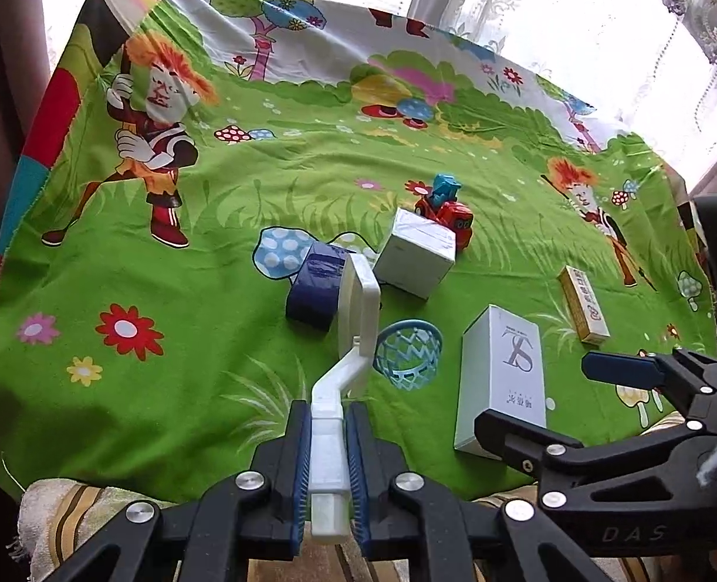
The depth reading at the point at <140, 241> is 184 millimeters.
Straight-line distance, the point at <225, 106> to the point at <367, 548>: 398 millimeters.
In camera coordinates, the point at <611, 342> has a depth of 290 millimeters.
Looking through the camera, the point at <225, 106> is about 333 millimeters away.
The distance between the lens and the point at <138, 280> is 170 millimeters.
